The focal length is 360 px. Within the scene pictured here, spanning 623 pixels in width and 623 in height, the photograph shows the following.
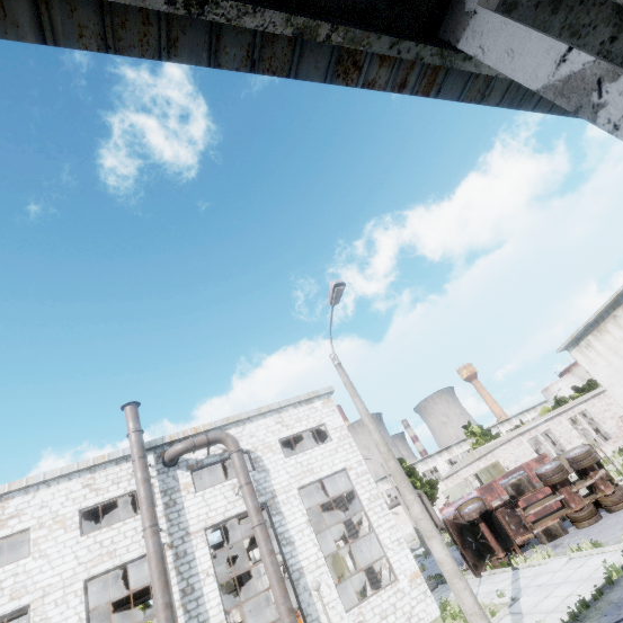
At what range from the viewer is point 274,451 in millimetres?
18477

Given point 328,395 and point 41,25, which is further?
point 328,395

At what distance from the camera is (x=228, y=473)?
1070 inches

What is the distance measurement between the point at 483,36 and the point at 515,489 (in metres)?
20.7

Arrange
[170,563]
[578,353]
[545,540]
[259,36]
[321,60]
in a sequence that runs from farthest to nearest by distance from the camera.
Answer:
[578,353] > [545,540] > [170,563] > [321,60] > [259,36]

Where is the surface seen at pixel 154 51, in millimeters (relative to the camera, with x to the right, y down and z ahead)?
(-1455, -2409, 3292)

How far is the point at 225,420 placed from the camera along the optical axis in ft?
60.9

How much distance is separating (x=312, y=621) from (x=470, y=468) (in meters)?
28.0

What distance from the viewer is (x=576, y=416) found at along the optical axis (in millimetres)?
35760

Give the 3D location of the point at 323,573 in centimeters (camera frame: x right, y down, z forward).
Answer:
(51, 1131, 1564)

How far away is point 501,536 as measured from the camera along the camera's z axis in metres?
18.3

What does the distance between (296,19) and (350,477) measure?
19149 mm

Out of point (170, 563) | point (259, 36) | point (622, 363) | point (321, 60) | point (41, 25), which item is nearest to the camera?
point (41, 25)

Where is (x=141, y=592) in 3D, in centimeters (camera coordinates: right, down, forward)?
(-1264, 2077, 2662)

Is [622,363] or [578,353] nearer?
[622,363]

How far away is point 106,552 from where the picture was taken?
14144mm

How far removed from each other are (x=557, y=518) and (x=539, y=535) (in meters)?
1.20

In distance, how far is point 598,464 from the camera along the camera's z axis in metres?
18.1

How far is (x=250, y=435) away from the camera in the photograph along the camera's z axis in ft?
61.3

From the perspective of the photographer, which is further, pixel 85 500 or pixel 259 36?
pixel 85 500

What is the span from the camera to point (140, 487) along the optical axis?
48.6 feet

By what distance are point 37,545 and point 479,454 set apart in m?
34.9

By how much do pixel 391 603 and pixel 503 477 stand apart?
12.0m
